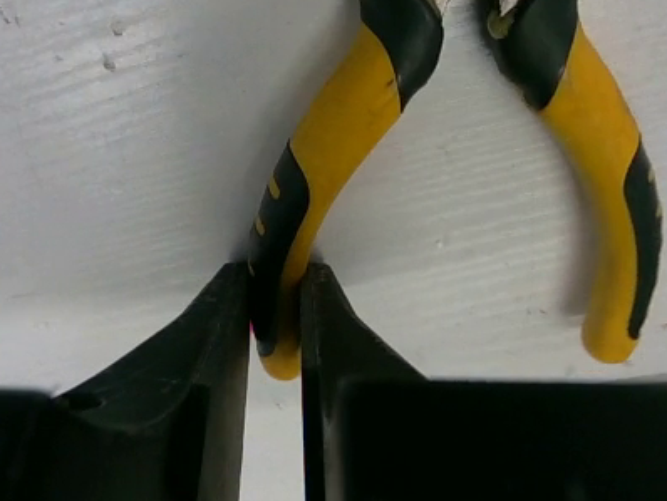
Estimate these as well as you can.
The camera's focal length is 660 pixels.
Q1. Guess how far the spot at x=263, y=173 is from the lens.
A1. 5.0 inches.

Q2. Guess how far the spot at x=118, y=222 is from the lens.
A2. 5.3 inches.

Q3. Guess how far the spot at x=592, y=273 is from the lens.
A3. 6.0 inches.

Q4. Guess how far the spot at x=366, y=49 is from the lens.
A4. 4.2 inches.

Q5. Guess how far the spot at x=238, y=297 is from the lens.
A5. 4.8 inches.

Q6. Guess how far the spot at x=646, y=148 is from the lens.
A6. 5.1 inches.

